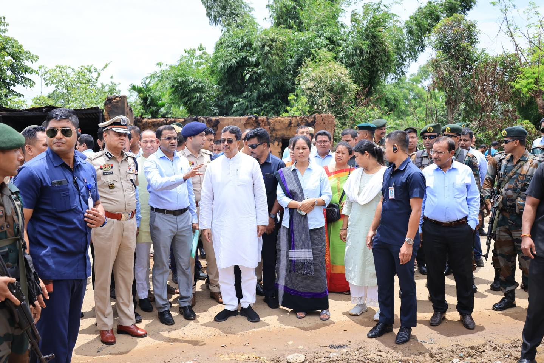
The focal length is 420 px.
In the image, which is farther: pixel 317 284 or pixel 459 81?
pixel 459 81

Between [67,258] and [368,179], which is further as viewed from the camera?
[368,179]

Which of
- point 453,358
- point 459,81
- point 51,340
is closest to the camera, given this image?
point 51,340

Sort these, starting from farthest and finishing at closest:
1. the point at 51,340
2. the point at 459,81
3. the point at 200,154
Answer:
the point at 459,81 > the point at 200,154 > the point at 51,340

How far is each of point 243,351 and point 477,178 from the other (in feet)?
14.3

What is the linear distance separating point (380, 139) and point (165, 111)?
47.9 ft

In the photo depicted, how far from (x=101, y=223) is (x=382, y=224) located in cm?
259

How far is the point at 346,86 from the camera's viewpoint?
1573 cm

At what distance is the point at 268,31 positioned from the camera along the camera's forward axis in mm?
18219

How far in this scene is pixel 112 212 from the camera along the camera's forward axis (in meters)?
3.99

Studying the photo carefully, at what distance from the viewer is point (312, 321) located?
469 centimetres

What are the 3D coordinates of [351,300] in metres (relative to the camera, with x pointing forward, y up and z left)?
(5.21, -1.46, -0.97)

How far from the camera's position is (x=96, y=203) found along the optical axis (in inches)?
135

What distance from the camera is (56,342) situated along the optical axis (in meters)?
2.96

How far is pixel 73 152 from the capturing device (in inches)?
128

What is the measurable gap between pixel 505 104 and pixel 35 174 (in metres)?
18.5

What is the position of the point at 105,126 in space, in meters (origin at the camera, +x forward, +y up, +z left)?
(4.18, 0.54, 1.65)

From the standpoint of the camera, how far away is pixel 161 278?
465 centimetres

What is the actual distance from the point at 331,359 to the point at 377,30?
1830cm

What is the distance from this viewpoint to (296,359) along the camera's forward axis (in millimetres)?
3768

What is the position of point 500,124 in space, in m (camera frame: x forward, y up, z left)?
(16.91, 2.29, -9.12)

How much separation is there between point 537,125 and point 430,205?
53.8 feet

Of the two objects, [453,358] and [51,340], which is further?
[453,358]
